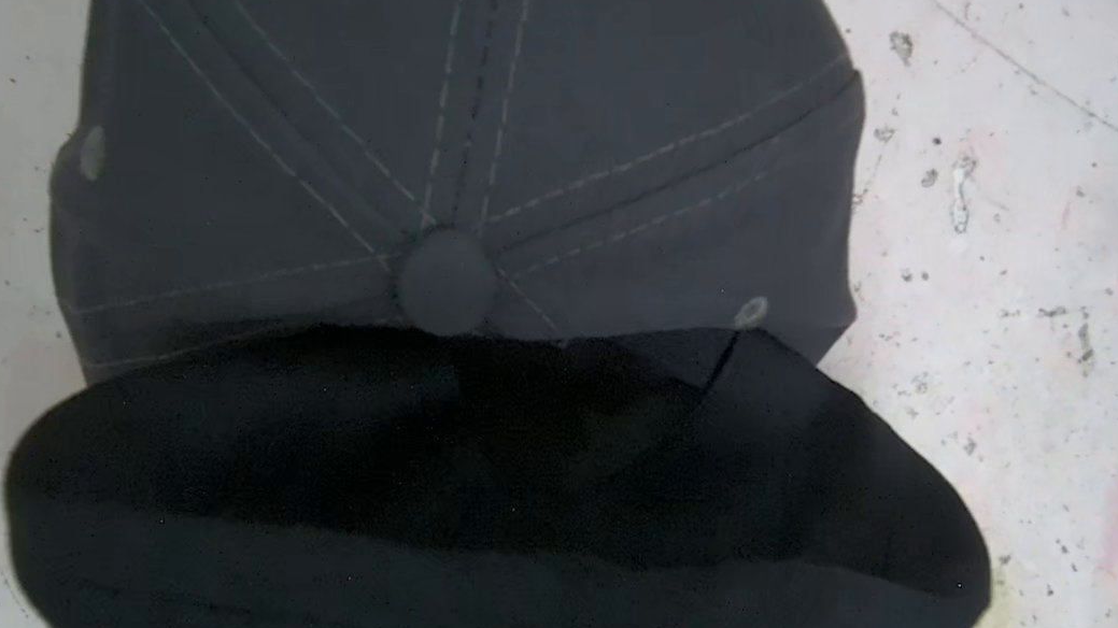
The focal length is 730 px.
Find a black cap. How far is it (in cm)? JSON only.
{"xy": [470, 88], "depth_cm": 10.8}
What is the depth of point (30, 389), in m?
0.200
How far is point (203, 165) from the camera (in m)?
0.112
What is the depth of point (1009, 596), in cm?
24.2
